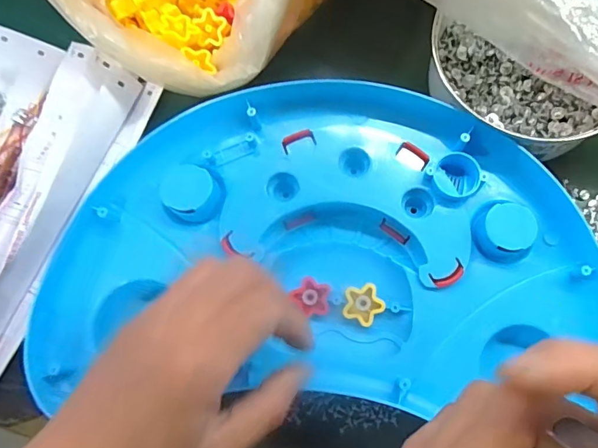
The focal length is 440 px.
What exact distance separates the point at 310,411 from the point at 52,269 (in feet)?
0.583

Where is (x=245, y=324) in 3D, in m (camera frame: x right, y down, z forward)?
(-0.022, 0.042, 0.192)

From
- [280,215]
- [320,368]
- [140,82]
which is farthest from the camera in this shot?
[140,82]

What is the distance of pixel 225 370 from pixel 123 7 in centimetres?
27.4

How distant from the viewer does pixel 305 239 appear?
0.974 feet

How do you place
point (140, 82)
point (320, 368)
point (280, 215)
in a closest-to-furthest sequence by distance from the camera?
point (320, 368) → point (280, 215) → point (140, 82)

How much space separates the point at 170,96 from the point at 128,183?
0.273 feet

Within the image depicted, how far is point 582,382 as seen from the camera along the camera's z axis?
0.367ft

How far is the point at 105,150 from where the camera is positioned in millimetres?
332

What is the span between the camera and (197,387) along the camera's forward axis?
0.575 feet

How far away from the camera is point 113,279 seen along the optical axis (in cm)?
29.1

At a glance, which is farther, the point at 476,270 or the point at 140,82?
the point at 140,82

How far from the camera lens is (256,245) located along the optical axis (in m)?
0.287

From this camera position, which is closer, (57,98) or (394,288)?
(394,288)

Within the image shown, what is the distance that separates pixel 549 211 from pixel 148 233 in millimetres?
259

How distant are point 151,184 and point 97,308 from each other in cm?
8.1

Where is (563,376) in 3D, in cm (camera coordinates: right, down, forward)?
(7.1, 4.1, 11.2)

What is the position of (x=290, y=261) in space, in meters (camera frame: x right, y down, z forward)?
(-0.005, 0.024, 0.290)

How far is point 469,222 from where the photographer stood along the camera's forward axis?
28.0 cm

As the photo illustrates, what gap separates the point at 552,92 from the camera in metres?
0.304

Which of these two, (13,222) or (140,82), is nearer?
(13,222)

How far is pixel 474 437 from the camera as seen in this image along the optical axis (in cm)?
13.6

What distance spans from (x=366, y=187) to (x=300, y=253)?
62mm
